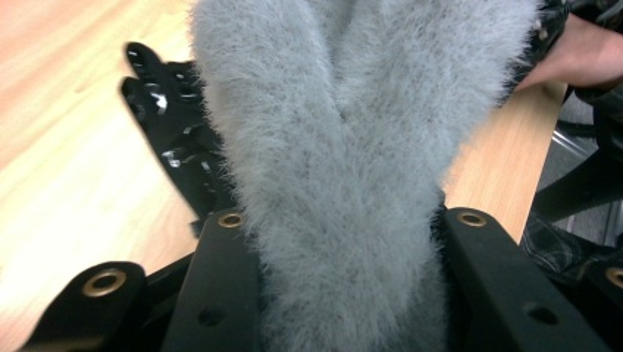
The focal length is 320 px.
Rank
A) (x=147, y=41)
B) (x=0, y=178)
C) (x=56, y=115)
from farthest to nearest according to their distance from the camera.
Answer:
1. (x=147, y=41)
2. (x=56, y=115)
3. (x=0, y=178)

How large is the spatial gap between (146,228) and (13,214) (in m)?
0.093

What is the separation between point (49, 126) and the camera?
0.259m

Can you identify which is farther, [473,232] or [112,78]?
[112,78]

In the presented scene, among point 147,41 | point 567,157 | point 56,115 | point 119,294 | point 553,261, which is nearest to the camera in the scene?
point 119,294

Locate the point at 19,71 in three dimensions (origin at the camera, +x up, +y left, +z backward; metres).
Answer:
(0.089, 0.247, -0.268)

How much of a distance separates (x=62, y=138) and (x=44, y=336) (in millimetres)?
273

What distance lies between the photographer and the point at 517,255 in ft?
0.215

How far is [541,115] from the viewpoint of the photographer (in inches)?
14.79

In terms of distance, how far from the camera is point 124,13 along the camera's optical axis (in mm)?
305

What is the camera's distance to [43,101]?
264mm

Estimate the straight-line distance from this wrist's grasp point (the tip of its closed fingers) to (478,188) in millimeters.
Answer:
268

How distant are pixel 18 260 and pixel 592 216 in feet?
5.377

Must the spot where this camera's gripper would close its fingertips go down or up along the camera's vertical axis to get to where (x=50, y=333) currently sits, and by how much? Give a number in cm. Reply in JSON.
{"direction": "down", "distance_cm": 2.2}

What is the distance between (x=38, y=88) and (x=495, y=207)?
43.4cm

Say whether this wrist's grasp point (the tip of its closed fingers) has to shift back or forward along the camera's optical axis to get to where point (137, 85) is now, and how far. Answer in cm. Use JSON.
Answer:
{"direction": "forward", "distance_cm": 15.6}

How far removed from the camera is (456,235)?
73mm

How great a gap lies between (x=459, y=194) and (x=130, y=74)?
13.12 inches

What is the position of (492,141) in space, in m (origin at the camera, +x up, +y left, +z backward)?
(0.038, -0.199, -0.348)

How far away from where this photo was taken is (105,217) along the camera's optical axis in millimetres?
247

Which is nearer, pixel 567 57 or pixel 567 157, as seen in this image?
pixel 567 57

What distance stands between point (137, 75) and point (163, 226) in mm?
131

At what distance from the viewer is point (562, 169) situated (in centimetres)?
130.8

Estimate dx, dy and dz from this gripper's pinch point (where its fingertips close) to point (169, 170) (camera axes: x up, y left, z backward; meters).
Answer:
(0.006, 0.125, -0.147)

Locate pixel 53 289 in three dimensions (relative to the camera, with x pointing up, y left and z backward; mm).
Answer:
(-81, 184, -226)

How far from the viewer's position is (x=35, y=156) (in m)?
0.251

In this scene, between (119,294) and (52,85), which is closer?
(119,294)
